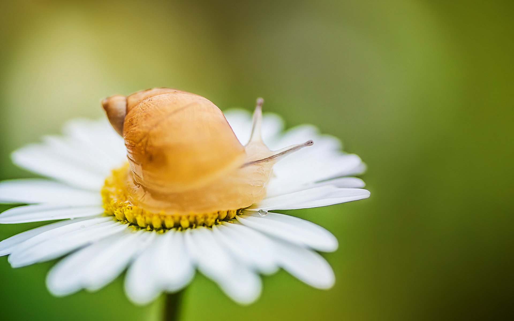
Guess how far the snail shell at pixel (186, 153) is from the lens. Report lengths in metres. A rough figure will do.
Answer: Roughly 0.04 metres.
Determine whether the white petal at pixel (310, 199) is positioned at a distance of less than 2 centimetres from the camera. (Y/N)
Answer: N.
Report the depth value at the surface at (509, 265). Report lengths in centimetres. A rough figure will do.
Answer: Roughly 6 centimetres.
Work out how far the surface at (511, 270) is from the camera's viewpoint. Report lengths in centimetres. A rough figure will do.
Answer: Roughly 6 centimetres.
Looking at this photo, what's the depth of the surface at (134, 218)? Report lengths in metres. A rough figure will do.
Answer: Roughly 0.04 metres.
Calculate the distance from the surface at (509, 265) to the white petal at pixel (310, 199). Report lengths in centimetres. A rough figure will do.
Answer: Roughly 3 centimetres.
